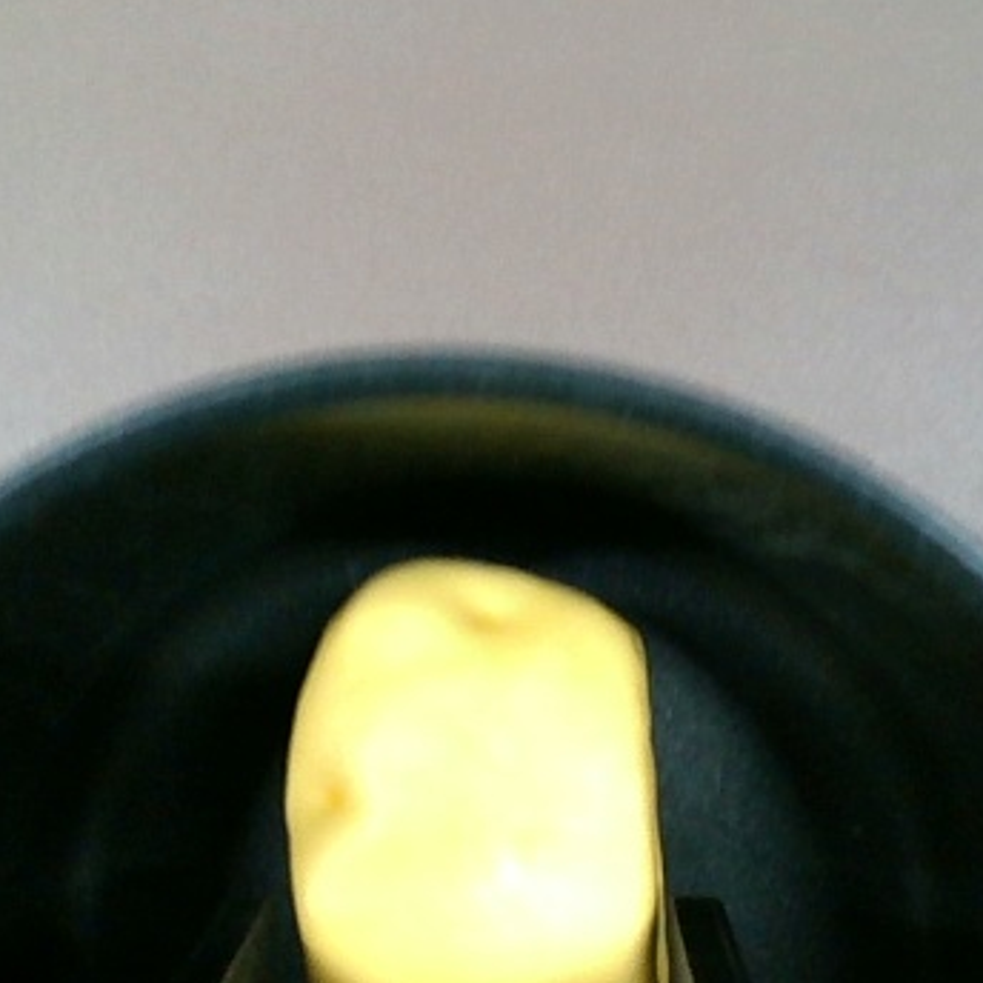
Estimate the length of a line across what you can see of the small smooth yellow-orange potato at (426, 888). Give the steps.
True size ≈ 4.3 cm
Endpoints: (295, 898), (660, 872)
Apparent size = √((660 − 295)² + (898 − 872)²) = 366 px
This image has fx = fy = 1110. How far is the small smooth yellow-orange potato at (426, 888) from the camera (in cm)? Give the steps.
Distance from the camera = focal length × true size ÷ apparent size = 1110 × 4.3 ÷ 366 = 13.0 cm
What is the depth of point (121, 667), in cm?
18.2
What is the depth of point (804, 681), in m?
0.19
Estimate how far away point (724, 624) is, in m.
0.19
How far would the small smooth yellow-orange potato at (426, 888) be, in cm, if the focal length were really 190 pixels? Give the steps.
Distance from the camera = focal length × true size ÷ apparent size = 190 × 4.3 ÷ 366 = 2.2 cm
